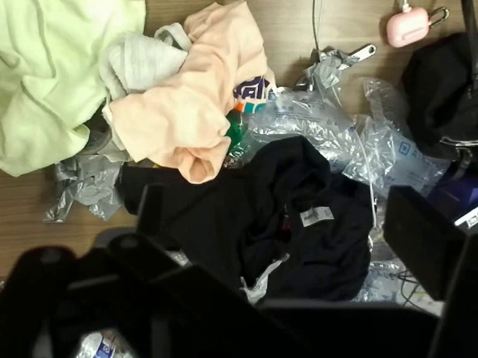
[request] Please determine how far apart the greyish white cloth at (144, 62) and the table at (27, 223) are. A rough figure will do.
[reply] ~317 millimeters
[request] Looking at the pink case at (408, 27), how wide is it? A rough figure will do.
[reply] ~70 millimeters
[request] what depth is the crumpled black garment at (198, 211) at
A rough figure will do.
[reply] ~640 millimeters
